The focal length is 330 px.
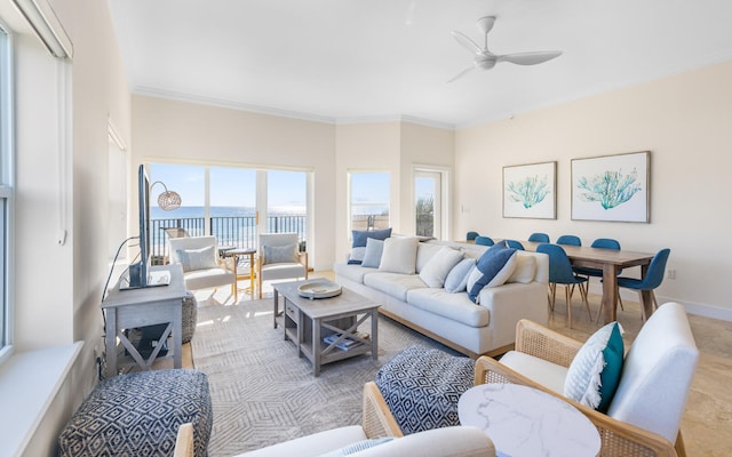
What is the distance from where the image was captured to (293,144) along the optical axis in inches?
232

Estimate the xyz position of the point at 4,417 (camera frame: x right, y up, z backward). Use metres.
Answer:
(-1.14, -0.60, -1.05)

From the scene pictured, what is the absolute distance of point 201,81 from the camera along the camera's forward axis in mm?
4469

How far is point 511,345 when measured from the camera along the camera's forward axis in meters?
2.75

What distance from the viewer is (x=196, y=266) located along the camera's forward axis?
4.20m

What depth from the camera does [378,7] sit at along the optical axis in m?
2.80

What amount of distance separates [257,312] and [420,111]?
13.8 feet

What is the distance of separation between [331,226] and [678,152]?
5.08m

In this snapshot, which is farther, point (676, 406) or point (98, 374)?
point (98, 374)

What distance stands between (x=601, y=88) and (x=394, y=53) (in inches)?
121

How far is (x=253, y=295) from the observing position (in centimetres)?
457

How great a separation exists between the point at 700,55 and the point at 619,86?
32.3 inches

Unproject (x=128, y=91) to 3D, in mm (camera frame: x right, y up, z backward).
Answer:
(-3105, 1788, -4352)

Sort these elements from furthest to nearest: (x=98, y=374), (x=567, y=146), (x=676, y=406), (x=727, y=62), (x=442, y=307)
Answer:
(x=567, y=146), (x=727, y=62), (x=442, y=307), (x=98, y=374), (x=676, y=406)

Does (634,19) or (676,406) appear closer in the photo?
(676,406)

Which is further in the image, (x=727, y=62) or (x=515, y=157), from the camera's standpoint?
(x=515, y=157)

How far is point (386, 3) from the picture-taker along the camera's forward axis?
2748 mm

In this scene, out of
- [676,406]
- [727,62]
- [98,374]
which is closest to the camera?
[676,406]

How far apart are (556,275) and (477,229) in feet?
9.55

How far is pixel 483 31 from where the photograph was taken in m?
3.04

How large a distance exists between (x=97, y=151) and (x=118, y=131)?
136cm

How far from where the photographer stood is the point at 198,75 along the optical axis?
4.28 meters

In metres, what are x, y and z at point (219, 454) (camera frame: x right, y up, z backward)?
(-0.75, -1.15, -1.69)
